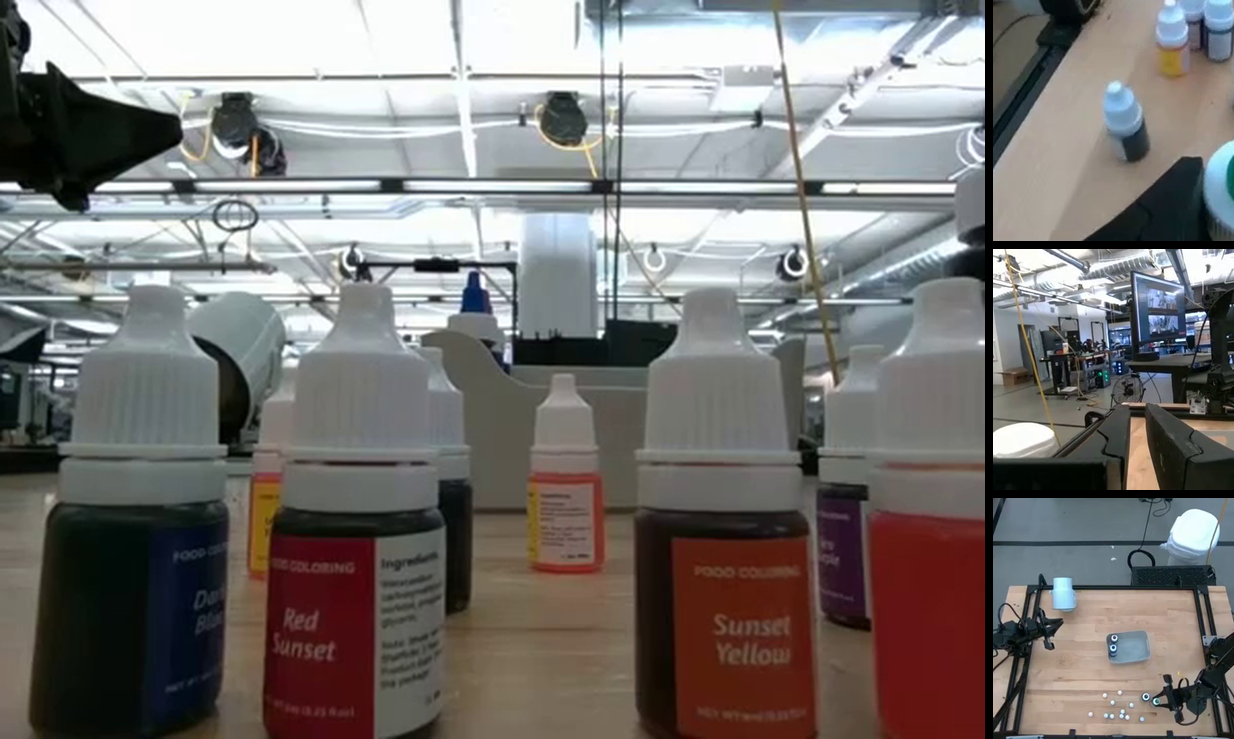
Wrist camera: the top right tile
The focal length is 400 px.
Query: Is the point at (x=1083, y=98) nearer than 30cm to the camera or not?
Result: yep
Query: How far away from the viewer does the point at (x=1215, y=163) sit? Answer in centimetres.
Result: Roughly 9.2cm.
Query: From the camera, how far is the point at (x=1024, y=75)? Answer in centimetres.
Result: 26.2cm, roughly.
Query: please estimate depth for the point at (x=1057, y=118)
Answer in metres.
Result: 0.236m from the camera.
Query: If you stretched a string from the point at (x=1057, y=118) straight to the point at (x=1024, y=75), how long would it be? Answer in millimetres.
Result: About 43mm.
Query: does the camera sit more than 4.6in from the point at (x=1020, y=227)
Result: yep
